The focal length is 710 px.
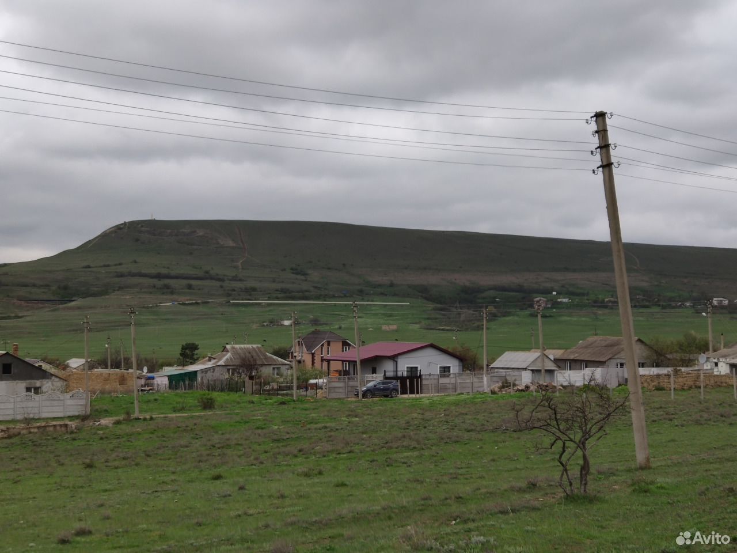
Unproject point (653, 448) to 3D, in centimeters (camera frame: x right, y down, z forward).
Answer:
(996, 601, 2497)

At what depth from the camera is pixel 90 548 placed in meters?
14.0

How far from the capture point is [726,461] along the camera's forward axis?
19.8 m

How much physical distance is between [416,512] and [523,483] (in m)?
3.86

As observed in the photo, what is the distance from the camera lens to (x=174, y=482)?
23.3 metres

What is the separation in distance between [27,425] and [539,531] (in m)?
39.8

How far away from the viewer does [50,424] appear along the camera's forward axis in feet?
142

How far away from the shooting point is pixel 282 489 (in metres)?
19.8

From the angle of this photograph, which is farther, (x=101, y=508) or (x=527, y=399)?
(x=527, y=399)

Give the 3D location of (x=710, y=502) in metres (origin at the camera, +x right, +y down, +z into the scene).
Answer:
(6.22, 4.12, 13.00)

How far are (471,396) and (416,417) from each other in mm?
15778

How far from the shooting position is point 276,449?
30.4 metres

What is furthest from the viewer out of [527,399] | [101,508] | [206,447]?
[527,399]

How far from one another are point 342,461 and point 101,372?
53.8m

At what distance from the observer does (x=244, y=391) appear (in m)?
74.8

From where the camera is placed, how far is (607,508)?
43.1 feet

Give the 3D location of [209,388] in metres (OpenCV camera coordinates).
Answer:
(-17.29, 12.21, 77.81)

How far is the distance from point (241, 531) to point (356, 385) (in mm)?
50970

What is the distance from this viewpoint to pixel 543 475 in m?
19.3

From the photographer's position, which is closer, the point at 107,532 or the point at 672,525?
the point at 672,525

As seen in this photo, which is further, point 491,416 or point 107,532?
point 491,416

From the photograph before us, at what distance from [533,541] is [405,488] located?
316 inches

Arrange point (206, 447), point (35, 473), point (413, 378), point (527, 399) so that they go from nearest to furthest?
point (35, 473) → point (206, 447) → point (527, 399) → point (413, 378)
